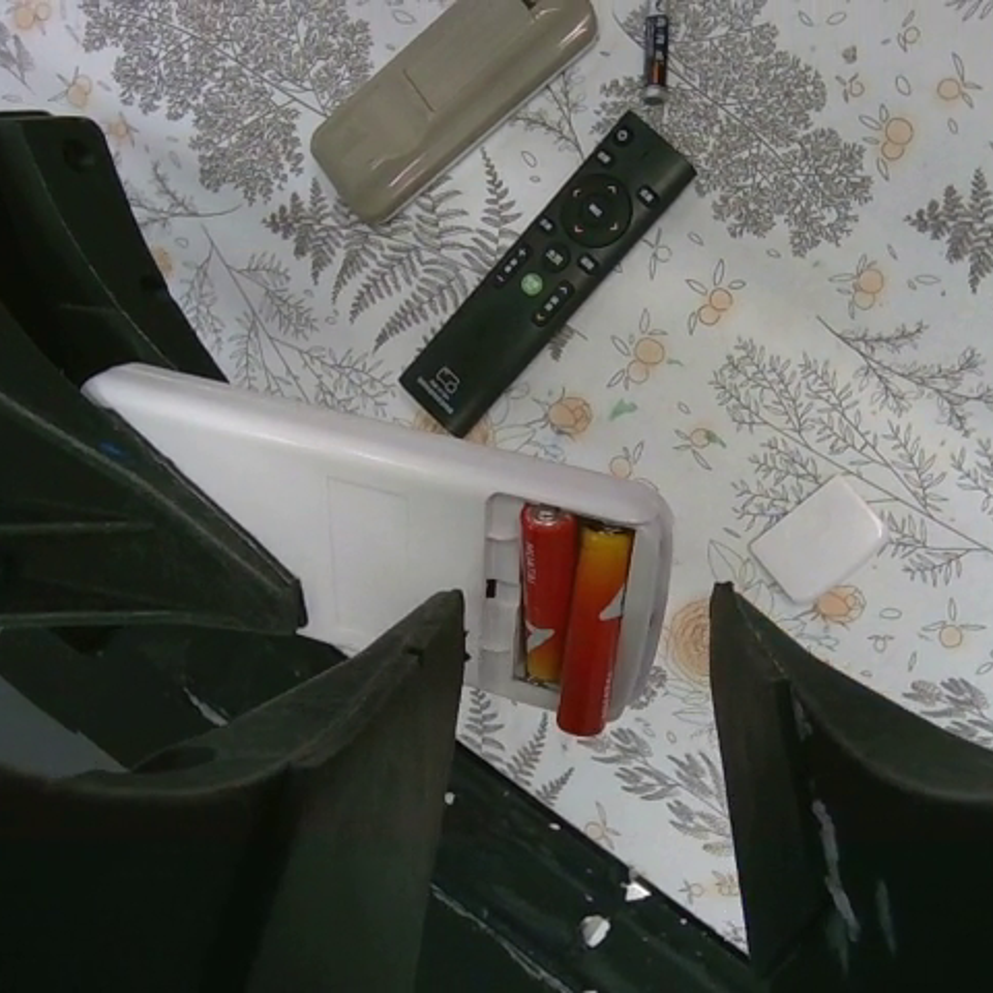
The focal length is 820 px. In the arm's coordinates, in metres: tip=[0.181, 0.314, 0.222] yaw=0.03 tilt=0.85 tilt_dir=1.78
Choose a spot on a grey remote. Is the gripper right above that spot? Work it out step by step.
Grey remote: pixel (449, 81)
Going straight down, the gripper lands at: (593, 604)
Gap right in the picture: about -0.096 m
Gap up in the picture: about 0.187 m
Picture right, in the arm's axes = (cos(yaw), sin(yaw)) = (cos(0.03), sin(0.03)) = (1.000, 0.030)
Picture up, in the arm's axes = (-sin(yaw), cos(yaw)) = (-0.030, 1.000)
Move = gap right * picture right + gap up * picture up = -0.096 * (1.000, 0.030) + 0.187 * (-0.030, 1.000) = (-0.102, 0.184) m
New position = tip + move = (0.181, 0.314) + (-0.102, 0.184) = (0.079, 0.498) m
Distance to move = sqrt((-0.102)^2 + 0.184^2) = 0.210 m
Lined up (within 0.02 m)? 0.210 >= 0.02, so no
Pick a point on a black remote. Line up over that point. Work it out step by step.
Black remote: pixel (547, 267)
Going straight down, the gripper lands at: (593, 604)
Gap right in the picture: about -0.058 m
Gap up in the picture: about 0.111 m
Picture right, in the arm's axes = (cos(yaw), sin(yaw)) = (cos(0.03), sin(0.03)) = (1.000, 0.030)
Picture up, in the arm's axes = (-sin(yaw), cos(yaw)) = (-0.030, 1.000)
Move = gap right * picture right + gap up * picture up = -0.058 * (1.000, 0.030) + 0.111 * (-0.030, 1.000) = (-0.061, 0.109) m
New position = tip + move = (0.181, 0.314) + (-0.061, 0.109) = (0.120, 0.423) m
Distance to move = sqrt((-0.061)^2 + 0.109^2) = 0.125 m
Lined up before the move (within 0.02 m)? 0.125 >= 0.02, so no
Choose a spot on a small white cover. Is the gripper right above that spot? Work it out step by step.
Small white cover: pixel (818, 543)
Going straight down, the gripper lands at: (593, 604)
Gap right in the picture: about 0.054 m
Gap up in the picture: about -0.005 m, after correcting for the viewing angle (in raw pixels, the point is above the landing spot)
Picture right, in the arm's axes = (cos(yaw), sin(yaw)) = (cos(0.03), sin(0.03)) = (1.000, 0.030)
Picture up, in the arm's axes = (-sin(yaw), cos(yaw)) = (-0.030, 1.000)
Move = gap right * picture right + gap up * picture up = 0.054 * (1.000, 0.030) + (-0.005) * (-0.030, 1.000) = (0.054, -0.003) m
New position = tip + move = (0.181, 0.314) + (0.054, -0.003) = (0.235, 0.311) m
Distance to move = sqrt(0.054^2 + (-0.003)^2) = 0.054 m
Lined up (within 0.02 m)? 0.054 >= 0.02, so no
